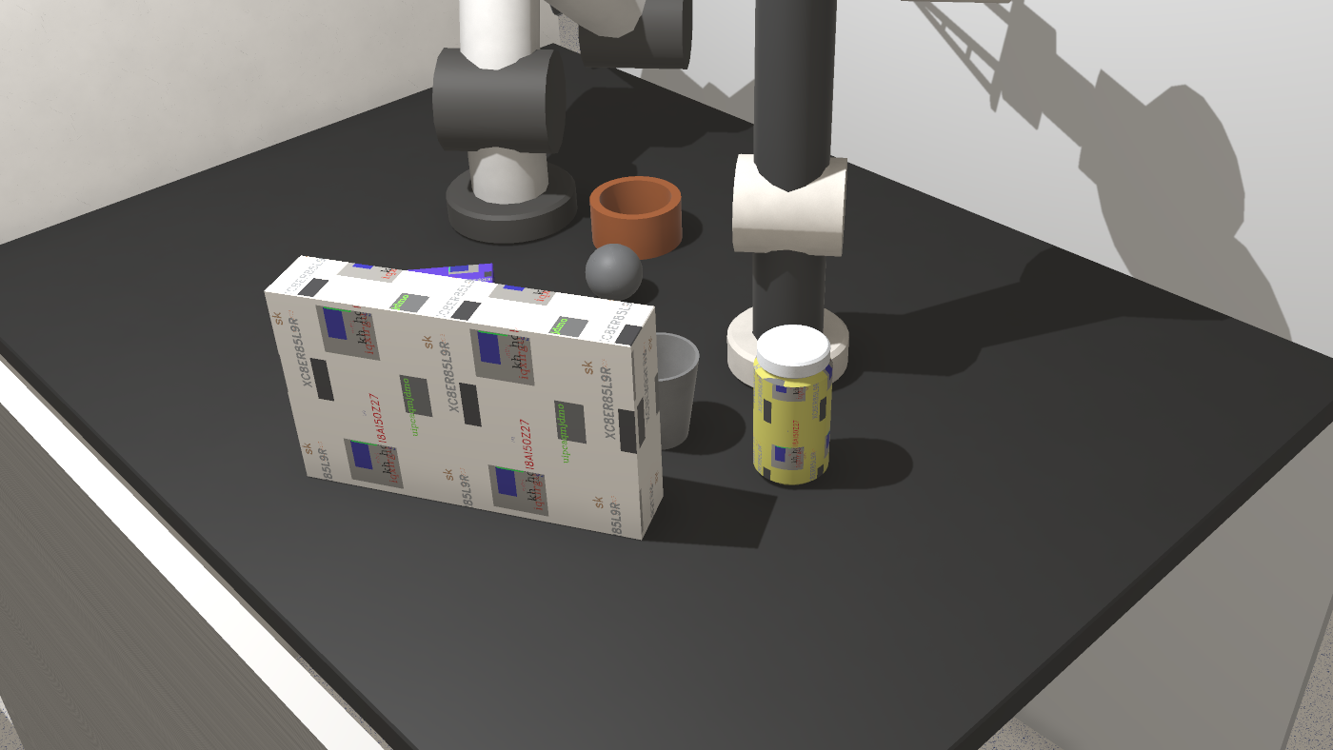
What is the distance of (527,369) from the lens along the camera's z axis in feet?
3.349

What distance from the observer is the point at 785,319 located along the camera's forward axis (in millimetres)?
1213

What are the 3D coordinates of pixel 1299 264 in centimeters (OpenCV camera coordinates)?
(60.9, -10.7, 133.3)

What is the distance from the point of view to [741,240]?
1.167 metres

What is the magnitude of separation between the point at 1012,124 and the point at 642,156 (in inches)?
16.74

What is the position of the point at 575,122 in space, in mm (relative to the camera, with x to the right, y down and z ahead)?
(-113, -314, 1719)

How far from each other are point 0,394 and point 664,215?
68.0cm

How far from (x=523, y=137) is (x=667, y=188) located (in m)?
0.162

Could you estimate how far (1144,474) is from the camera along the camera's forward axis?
1131 mm

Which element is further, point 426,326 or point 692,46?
point 692,46

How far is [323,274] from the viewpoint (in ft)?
3.522

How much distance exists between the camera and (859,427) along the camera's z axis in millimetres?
1194

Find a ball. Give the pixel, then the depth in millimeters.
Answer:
(613,272), 1336 millimeters

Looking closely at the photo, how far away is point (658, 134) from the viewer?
168.3 centimetres

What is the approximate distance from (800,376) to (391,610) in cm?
35.5

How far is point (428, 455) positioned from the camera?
1.104 m

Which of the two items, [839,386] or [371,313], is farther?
[839,386]

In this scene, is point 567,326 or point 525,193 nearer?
point 567,326
